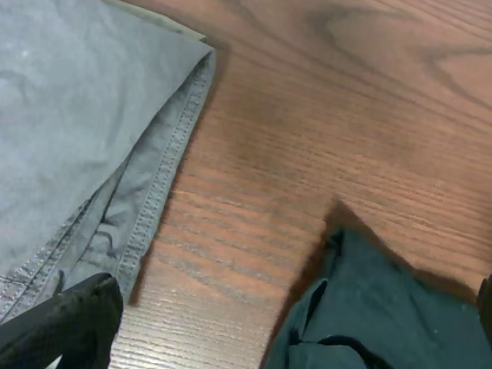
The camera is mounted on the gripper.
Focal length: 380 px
Q: how far are the fingertips from the black fabric @ (x=371, y=320)? (Unit: cm) Number only.
Answer:
23.2
